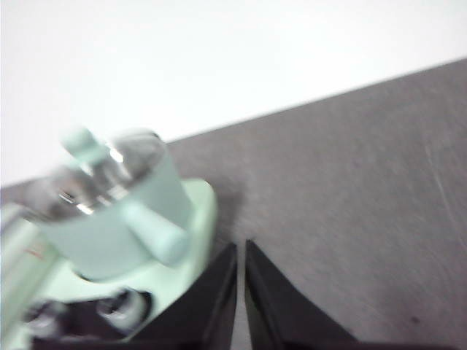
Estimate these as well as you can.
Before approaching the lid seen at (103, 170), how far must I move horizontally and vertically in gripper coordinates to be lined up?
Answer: Left 14.8 centimeters and down 5.4 centimeters.
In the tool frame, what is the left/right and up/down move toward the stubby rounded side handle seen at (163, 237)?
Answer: Left 6.1 centimeters and down 6.8 centimeters.
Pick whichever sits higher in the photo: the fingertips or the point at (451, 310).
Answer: The fingertips.
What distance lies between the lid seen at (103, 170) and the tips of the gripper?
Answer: 27.9 centimeters.
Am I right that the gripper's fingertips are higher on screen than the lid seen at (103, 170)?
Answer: No.
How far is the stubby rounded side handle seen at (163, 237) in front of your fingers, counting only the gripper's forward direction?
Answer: 12.0 centimeters.
